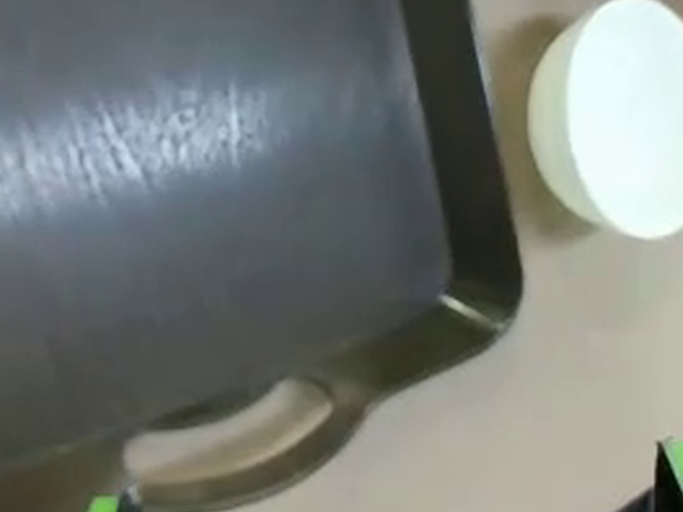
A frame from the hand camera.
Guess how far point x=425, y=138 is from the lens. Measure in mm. 400mm
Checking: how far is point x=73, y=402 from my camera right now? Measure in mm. 324mm
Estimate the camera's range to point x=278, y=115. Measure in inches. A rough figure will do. 14in
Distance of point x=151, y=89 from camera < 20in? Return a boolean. true
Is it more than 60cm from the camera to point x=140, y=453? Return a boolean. false
